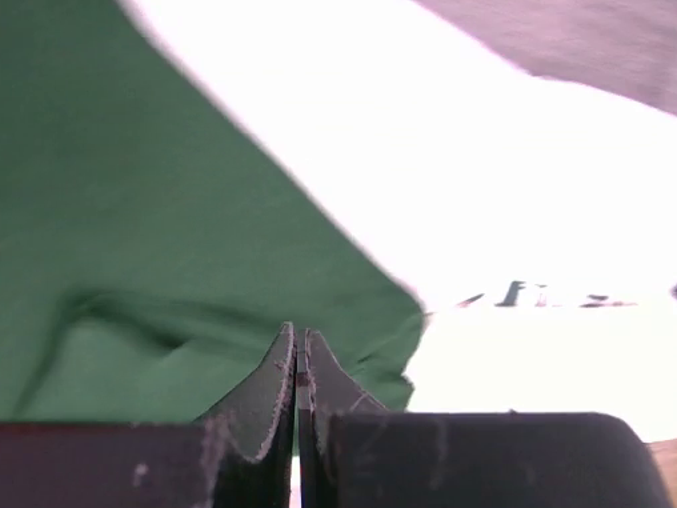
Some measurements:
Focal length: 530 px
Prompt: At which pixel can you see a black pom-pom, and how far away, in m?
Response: No black pom-pom in this image.

